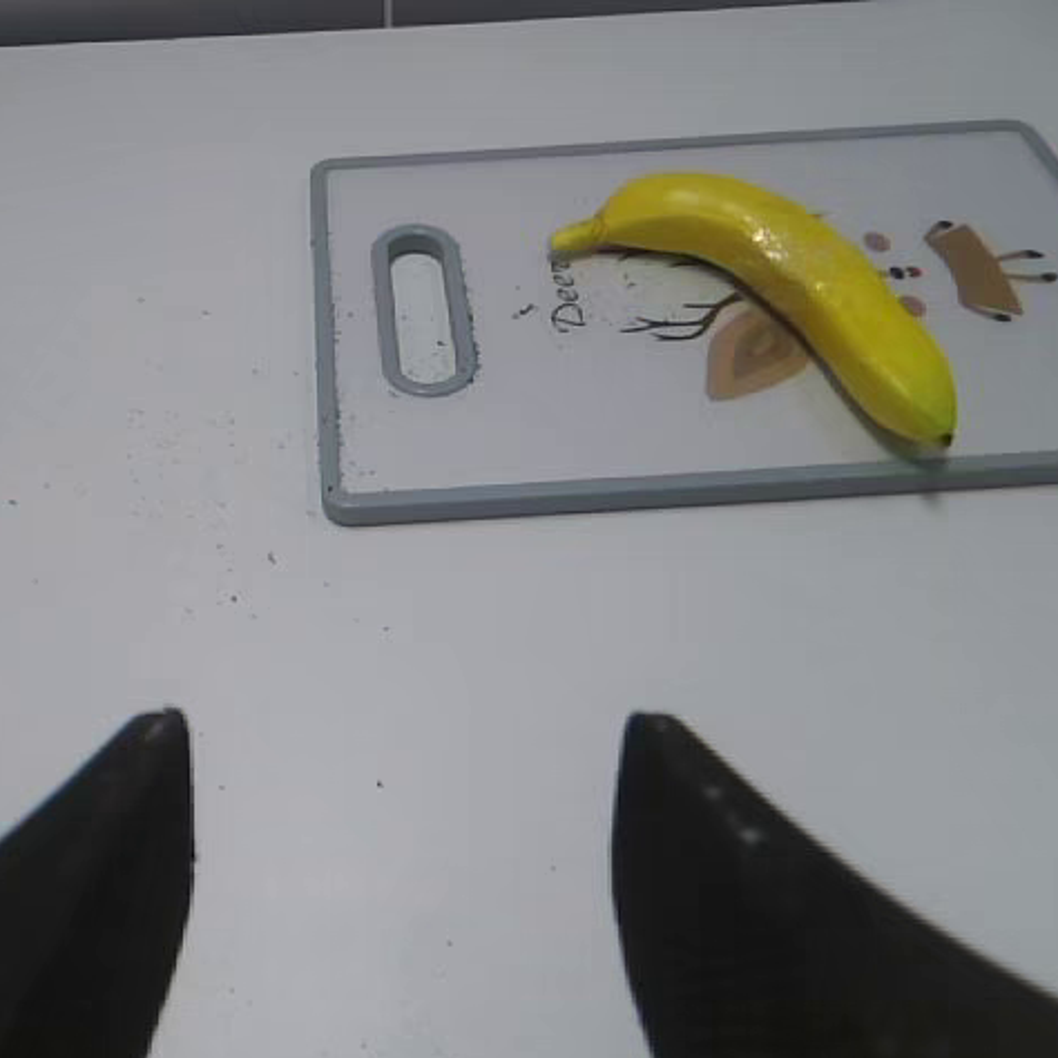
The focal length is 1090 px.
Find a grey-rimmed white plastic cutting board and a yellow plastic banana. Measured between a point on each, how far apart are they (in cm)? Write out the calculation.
Grey-rimmed white plastic cutting board: at (597, 402), depth: about 45.5 cm
Yellow plastic banana: at (751, 233), depth: about 46.8 cm
Difference across the image: about 9.9 cm
Depth difference = 46.8 - 45.5 = 1.3 cm
Distance = sqrt(difference across the image^2 + depth difference^2) = sqrt(9.9^2 + 1.3^2) = 10.0 cm
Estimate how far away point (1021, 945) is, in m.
0.318
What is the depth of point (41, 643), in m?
0.404
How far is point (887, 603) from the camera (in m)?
0.390
